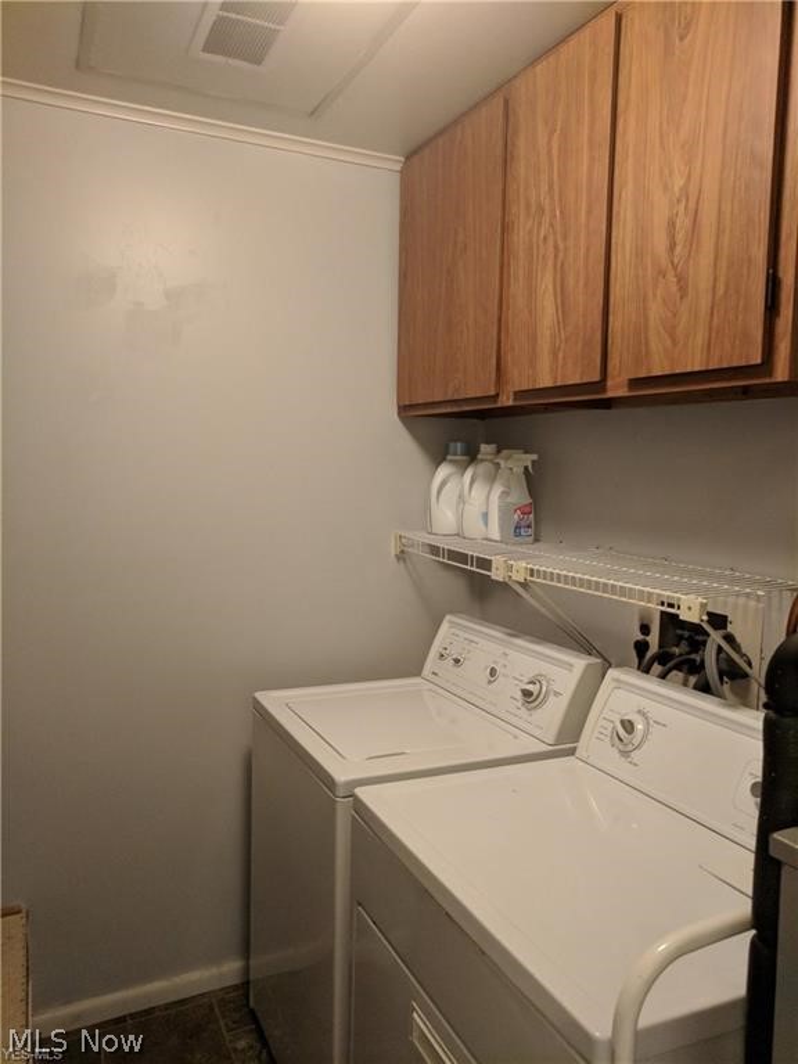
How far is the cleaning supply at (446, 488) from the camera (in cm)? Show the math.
Opposite edges: (454, 441), (441, 535)
True size ~ 28.4 cm
Size in the image = sqrt((454 - 441)**2 + (535 - 441)**2) = 95 px
Focal length ~ 800 px
Depth = focal length * true size / size in the image = 800 * 28.4 / 95 = 239.2 cm
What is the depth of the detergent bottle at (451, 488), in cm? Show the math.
Opposite edges: (454, 441), (441, 535)
True size ~ 28.4 cm
Size in the image = sqrt((454 - 441)**2 + (535 - 441)**2) = 95 px
Depth = focal length * true size / size in the image = 800 * 28.4 / 95 = 239.2 cm
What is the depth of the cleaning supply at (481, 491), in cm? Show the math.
Opposite edges: (485, 443), (470, 538)
True size ~ 28.0 cm
Size in the image = sqrt((485 - 470)**2 + (538 - 443)**2) = 96 px
Depth = focal length * true size / size in the image = 800 * 28.0 / 96 = 233.3 cm
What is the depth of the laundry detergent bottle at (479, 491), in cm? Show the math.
Opposite edges: (485, 443), (470, 538)
True size ~ 28.0 cm
Size in the image = sqrt((485 - 470)**2 + (538 - 443)**2) = 96 px
Depth = focal length * true size / size in the image = 800 * 28.0 / 96 = 233.3 cm
